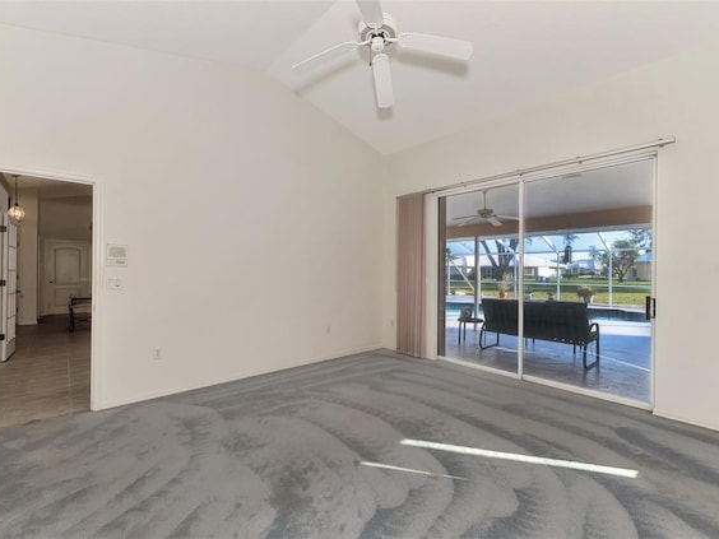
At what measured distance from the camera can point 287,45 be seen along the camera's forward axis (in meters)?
3.83

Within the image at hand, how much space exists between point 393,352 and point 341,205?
2282 millimetres

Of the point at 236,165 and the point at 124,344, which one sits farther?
the point at 236,165

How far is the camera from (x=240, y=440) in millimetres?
2714

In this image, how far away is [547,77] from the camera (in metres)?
3.64

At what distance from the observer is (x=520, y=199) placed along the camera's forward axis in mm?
4298

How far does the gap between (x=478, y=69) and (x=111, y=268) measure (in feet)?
13.0

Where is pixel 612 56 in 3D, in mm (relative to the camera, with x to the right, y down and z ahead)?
(2191, -1848, 3280)

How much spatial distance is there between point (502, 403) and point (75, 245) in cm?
1119

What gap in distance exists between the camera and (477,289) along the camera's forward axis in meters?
5.66

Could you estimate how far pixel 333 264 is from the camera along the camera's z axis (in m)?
5.15

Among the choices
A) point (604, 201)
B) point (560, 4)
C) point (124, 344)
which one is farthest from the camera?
point (604, 201)

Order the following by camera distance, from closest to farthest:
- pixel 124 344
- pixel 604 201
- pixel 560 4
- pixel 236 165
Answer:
pixel 560 4 < pixel 124 344 < pixel 236 165 < pixel 604 201

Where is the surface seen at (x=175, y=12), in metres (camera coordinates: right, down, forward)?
(-1.52, -2.12, 3.03)

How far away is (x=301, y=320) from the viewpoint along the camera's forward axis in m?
4.79

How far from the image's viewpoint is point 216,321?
13.1 feet

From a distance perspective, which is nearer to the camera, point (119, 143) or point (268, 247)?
point (119, 143)

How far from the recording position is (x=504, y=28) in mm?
3187

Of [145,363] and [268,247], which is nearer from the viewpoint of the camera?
[145,363]

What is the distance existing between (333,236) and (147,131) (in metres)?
2.49

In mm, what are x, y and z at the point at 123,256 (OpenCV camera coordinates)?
(-2169, -117, 3366)

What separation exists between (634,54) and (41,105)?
496 cm

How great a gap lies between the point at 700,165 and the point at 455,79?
2.25 meters
